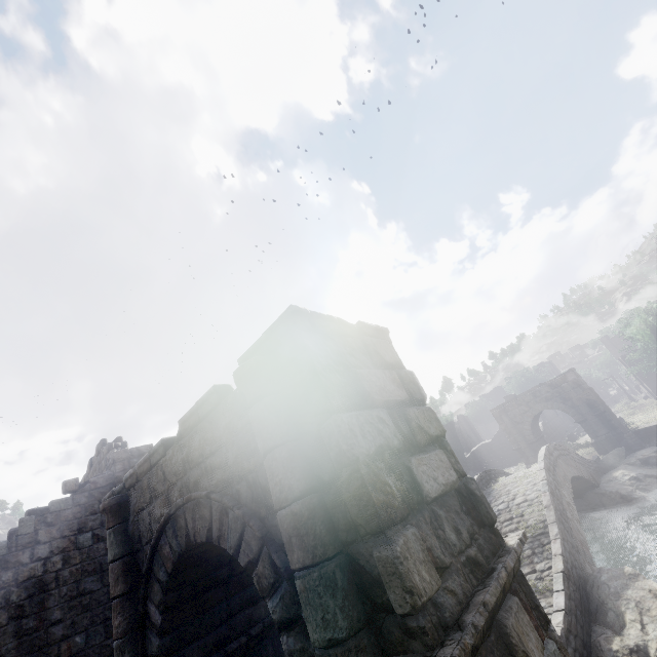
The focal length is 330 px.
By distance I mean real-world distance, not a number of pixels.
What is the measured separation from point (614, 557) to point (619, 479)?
199 inches

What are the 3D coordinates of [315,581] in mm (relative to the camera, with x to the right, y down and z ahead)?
(-129, 2552, 3312)

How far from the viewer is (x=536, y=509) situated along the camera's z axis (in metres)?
13.2

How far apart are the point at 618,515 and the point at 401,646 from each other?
2049 centimetres

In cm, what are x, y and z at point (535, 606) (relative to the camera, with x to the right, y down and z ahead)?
(266, 358, 423)

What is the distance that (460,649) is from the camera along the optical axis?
2.73 m

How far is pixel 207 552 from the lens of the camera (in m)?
6.16

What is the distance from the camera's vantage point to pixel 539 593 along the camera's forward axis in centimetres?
1036

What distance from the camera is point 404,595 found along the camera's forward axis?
2.98 m

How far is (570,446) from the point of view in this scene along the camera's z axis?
32.0 metres

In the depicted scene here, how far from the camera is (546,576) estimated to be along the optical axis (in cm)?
1073

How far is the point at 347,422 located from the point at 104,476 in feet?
38.5

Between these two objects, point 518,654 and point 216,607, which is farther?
point 216,607

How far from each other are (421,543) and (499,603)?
134 centimetres

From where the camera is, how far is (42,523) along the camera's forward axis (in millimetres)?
9867

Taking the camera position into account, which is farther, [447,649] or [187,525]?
[187,525]

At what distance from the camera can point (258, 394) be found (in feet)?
14.1

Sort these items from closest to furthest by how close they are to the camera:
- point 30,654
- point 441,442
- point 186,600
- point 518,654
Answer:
point 518,654, point 441,442, point 186,600, point 30,654

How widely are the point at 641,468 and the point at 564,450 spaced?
569cm

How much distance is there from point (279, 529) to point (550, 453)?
1678 cm

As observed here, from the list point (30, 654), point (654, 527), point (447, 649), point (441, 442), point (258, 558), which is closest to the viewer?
point (447, 649)

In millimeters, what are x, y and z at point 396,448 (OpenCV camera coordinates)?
(860, 1507, 4141)

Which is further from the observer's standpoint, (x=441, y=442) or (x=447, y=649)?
(x=441, y=442)
